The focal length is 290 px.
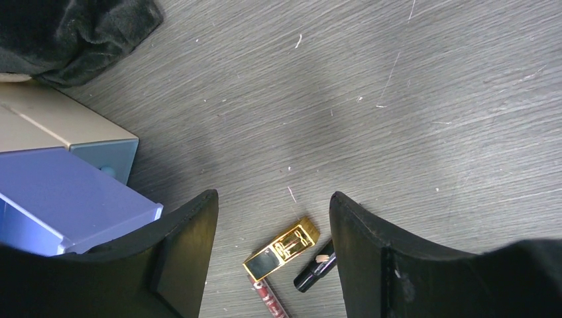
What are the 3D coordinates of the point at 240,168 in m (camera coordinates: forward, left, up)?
(0.283, 0.037, -0.006)

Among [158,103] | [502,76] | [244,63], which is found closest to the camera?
[502,76]

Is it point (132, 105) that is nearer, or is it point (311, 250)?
point (311, 250)

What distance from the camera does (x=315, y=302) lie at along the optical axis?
0.920 feet

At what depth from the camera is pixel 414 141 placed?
0.752 ft

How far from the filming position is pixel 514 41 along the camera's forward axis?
19.9 centimetres

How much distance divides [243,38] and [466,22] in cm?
17.8

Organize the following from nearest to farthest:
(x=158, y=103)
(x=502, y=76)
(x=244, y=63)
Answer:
(x=502, y=76), (x=244, y=63), (x=158, y=103)

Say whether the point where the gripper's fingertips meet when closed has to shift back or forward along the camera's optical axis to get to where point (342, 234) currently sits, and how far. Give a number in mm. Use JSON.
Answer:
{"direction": "back", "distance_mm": 29}

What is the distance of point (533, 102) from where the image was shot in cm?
20.1

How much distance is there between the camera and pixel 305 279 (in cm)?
26.1

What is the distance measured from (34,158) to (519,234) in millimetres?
367

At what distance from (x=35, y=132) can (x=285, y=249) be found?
0.237m

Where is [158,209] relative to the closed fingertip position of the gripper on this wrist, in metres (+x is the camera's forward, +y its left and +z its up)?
(0.064, 0.086, -0.017)

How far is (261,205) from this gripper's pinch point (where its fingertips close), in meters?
0.136

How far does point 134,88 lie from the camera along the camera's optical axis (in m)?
0.308

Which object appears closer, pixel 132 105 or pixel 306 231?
pixel 306 231

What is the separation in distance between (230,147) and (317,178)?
90 mm

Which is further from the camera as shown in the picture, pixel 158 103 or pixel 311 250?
pixel 158 103

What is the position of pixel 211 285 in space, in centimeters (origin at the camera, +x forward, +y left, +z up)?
(31.8, 7.3, -13.7)

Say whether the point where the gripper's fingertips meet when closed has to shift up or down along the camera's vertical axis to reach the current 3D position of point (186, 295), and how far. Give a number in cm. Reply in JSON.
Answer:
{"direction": "down", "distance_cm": 2.9}

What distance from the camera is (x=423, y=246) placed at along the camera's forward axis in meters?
0.077

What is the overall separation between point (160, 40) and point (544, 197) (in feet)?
1.169

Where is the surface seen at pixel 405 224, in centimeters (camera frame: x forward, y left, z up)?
(24.2, -10.9, -5.3)

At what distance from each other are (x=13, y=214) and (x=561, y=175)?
0.357 m

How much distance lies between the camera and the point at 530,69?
0.198 metres

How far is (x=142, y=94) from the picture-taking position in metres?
0.306
